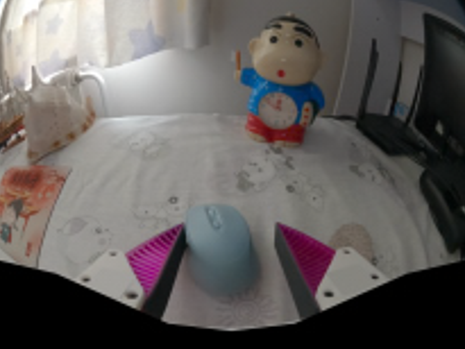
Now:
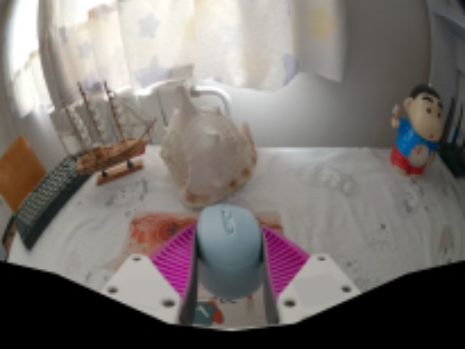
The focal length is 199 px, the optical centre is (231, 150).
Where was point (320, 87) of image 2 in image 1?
[189, 61]
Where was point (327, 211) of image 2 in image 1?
[110, 171]
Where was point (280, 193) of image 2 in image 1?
[83, 153]
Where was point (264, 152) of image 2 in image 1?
[101, 121]
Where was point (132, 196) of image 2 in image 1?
[12, 157]
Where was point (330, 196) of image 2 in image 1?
[125, 157]
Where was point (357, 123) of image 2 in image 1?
[239, 99]
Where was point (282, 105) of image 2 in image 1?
[152, 83]
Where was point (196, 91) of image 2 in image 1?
[79, 77]
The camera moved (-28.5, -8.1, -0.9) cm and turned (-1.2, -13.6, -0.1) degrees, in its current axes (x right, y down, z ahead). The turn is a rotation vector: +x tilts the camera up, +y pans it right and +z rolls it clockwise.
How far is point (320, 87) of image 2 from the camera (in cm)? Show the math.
In image 1: (189, 61)
Lens distortion: too large to triangulate
Depth by eye ≈ 57.6 cm
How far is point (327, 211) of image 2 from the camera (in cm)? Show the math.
In image 1: (110, 171)
Lens distortion: too large to triangulate
Depth by eye ≈ 30.6 cm
